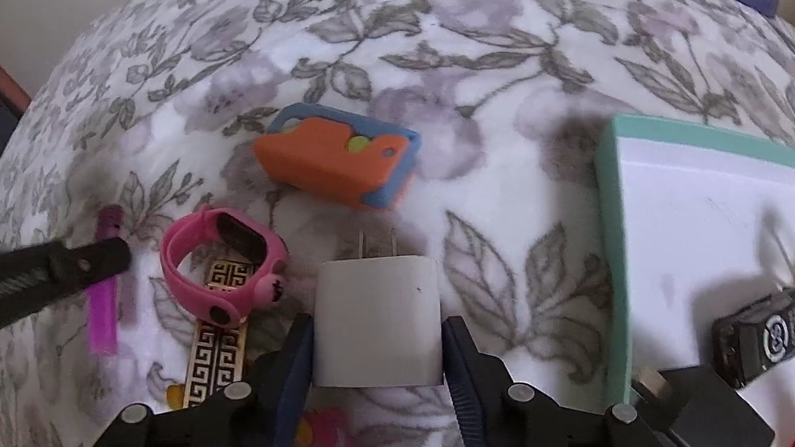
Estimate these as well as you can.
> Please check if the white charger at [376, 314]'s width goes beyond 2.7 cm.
Yes.
